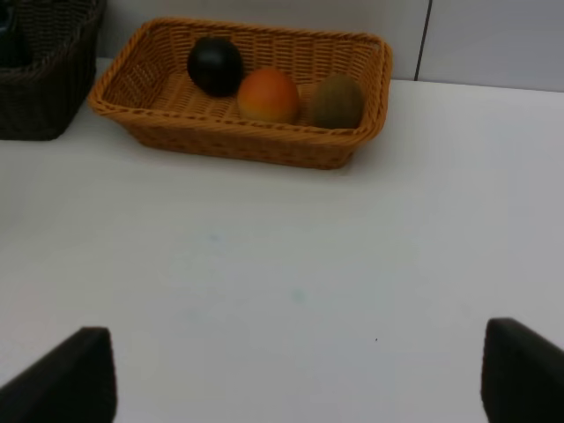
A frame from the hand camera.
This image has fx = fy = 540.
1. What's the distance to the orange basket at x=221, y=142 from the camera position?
53.6 centimeters
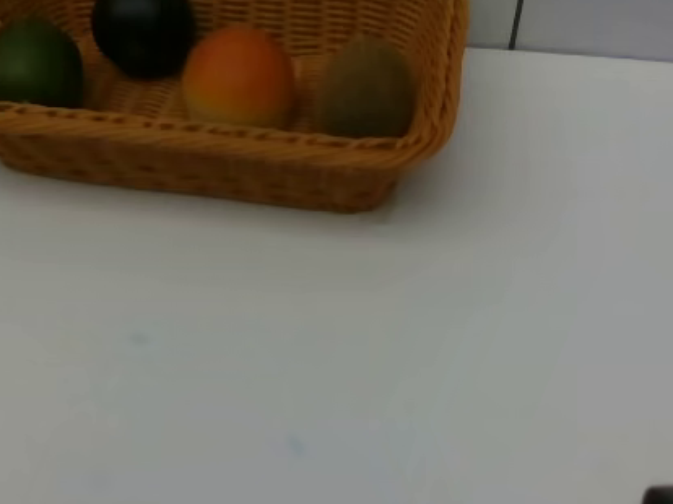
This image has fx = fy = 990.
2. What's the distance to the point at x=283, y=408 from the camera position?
45.8 centimeters
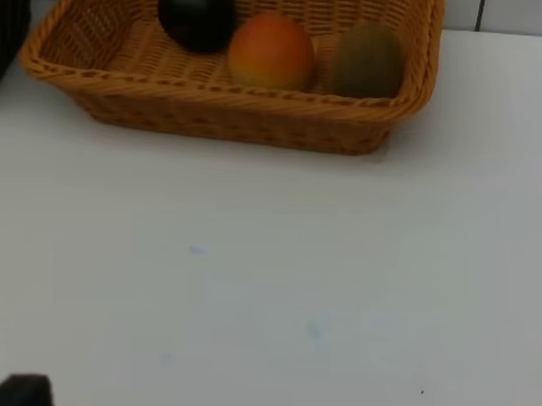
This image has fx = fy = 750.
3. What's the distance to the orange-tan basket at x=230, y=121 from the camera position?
53.8 centimeters
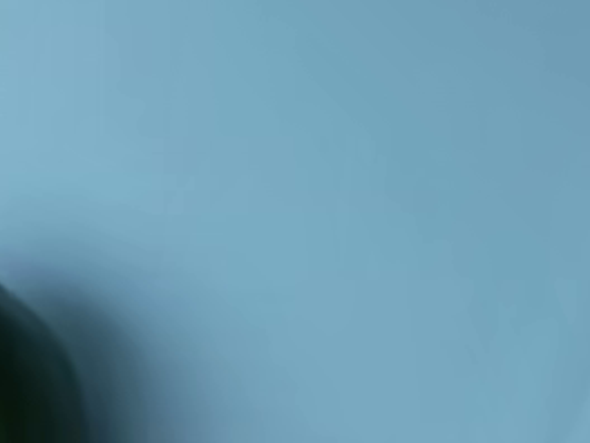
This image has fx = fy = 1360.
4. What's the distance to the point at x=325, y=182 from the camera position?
27.0 centimeters
